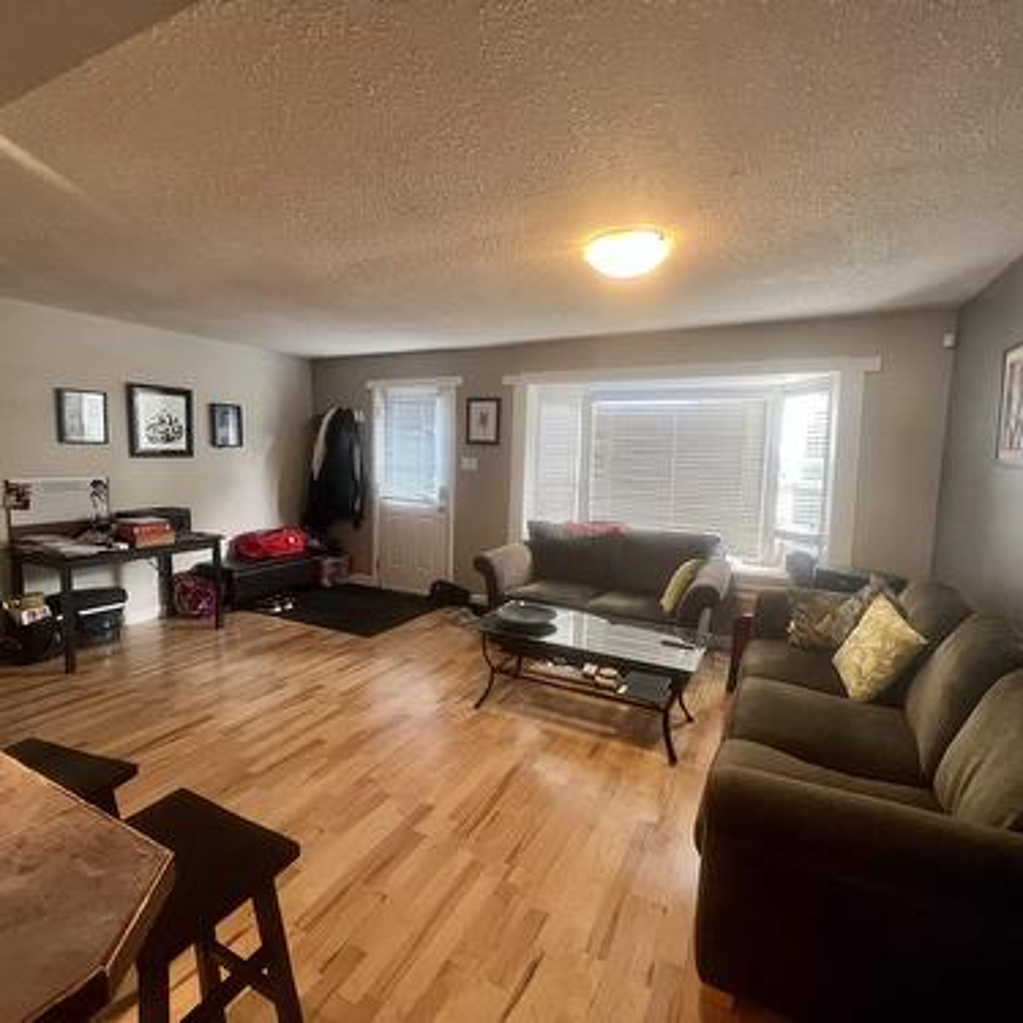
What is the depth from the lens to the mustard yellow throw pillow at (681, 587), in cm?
337.7
